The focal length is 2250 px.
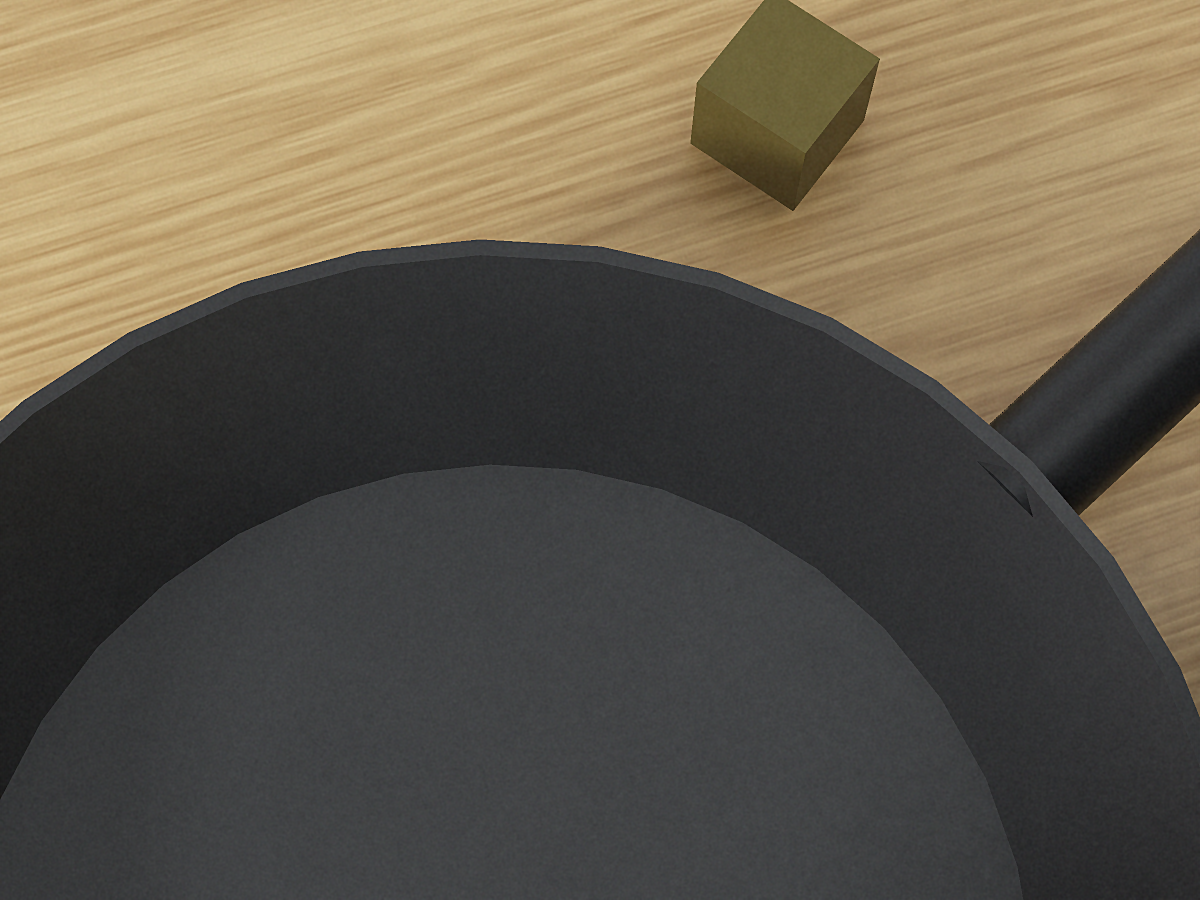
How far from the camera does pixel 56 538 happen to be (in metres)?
0.39

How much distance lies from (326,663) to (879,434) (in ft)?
0.35

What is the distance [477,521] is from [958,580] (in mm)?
89

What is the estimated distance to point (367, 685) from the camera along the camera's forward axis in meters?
0.41

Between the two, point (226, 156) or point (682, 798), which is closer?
point (682, 798)

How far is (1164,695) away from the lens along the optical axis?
36.5cm

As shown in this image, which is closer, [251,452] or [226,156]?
[251,452]

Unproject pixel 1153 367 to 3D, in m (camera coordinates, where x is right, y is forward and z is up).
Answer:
(0.093, 0.378, 0.014)

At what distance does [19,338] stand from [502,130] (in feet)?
0.34

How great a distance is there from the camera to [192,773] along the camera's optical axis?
399 millimetres

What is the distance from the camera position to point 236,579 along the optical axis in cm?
41.1

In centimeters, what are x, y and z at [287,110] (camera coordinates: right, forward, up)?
(-6.2, 44.8, 6.8)

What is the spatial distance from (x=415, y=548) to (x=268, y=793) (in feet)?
0.17

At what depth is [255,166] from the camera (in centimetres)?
44.4

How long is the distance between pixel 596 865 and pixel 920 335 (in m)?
0.12

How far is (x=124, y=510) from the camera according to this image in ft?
1.31

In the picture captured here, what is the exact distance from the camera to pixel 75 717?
15.85 inches

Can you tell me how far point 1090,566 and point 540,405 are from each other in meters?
0.10

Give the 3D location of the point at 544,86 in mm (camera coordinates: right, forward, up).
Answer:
(-11, 451, 73)

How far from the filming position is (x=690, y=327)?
39.3cm

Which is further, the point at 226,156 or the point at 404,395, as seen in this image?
the point at 226,156
